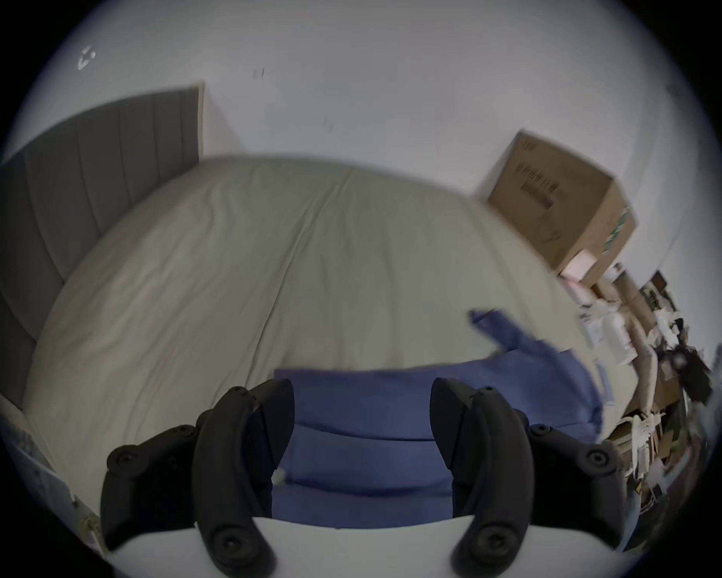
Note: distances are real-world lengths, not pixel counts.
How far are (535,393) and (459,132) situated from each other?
3.479 feet

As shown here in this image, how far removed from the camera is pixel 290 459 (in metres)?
0.149

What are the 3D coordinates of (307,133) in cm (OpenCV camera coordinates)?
(-22.6, -65.8, 75.0)

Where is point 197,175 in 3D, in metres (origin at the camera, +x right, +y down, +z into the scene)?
(-0.536, -0.375, 0.516)

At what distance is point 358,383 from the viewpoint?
0.219m

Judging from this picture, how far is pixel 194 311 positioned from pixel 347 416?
0.225 m

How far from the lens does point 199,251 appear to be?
0.295m

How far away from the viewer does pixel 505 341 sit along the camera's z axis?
301 mm

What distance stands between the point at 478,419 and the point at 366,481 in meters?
0.157

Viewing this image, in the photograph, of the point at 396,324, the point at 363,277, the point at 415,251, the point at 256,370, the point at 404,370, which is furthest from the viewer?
the point at 415,251

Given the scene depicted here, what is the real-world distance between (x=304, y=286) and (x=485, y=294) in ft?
1.115

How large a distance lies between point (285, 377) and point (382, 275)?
219 mm

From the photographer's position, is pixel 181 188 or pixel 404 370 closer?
pixel 404 370

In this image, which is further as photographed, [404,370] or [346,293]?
[346,293]

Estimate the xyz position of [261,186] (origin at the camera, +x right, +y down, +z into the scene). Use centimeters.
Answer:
(-26.7, -27.5, 50.2)

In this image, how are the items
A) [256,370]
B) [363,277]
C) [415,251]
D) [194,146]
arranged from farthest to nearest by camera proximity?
[194,146] → [415,251] → [363,277] → [256,370]

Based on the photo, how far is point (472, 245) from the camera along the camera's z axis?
0.529m

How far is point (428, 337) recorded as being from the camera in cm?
28.4

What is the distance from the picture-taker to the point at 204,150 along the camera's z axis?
69.3cm

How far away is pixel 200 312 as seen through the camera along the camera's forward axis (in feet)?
0.742

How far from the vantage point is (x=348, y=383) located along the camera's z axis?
21.6cm

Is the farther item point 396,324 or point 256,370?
point 396,324

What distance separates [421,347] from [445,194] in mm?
805
